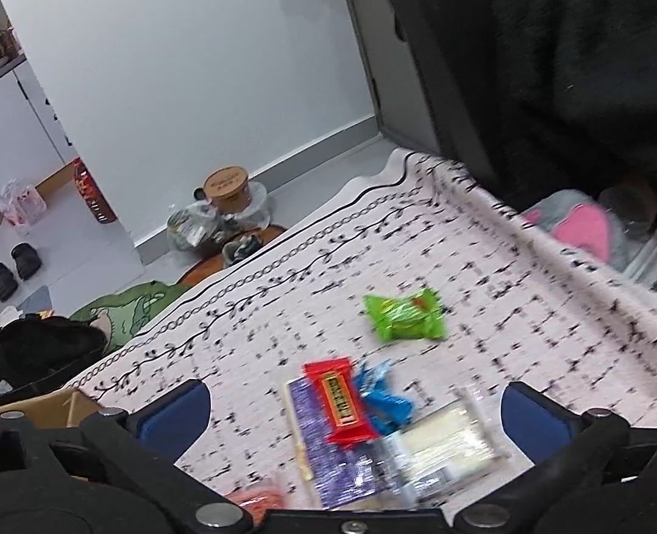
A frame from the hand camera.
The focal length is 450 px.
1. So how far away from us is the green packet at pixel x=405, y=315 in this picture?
33.9 centimetres
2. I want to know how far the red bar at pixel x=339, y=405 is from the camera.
28.5 centimetres
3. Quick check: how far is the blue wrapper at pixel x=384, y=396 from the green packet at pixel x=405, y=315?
6.6 centimetres
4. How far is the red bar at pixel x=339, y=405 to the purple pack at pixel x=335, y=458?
3.6 centimetres
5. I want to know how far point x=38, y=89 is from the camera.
184.3 centimetres
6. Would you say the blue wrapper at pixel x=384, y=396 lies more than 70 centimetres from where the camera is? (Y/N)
N
